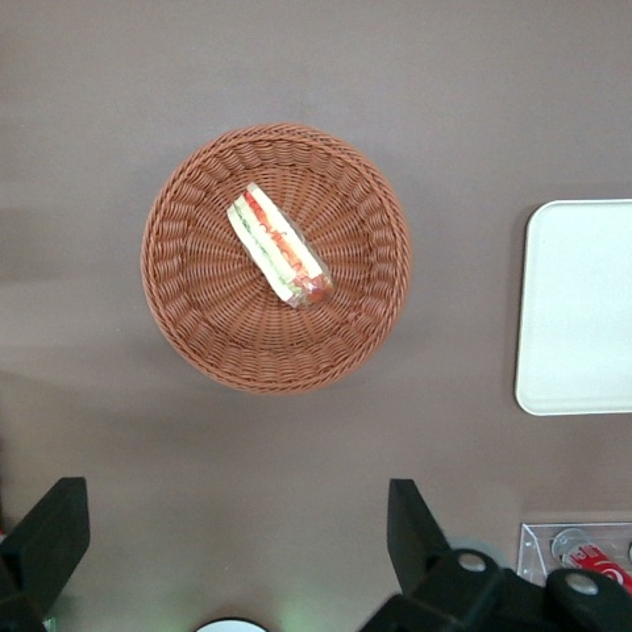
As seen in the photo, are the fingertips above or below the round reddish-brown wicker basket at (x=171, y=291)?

Below.

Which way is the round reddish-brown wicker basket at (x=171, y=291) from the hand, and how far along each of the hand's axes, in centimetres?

Left 10.9 centimetres, up 1.7 centimetres, forward 42.9 centimetres.

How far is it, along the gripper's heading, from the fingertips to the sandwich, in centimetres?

36.0 centimetres.

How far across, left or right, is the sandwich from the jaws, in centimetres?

Right 1.1 centimetres.

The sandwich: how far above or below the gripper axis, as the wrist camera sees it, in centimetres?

Up 6.8 centimetres.

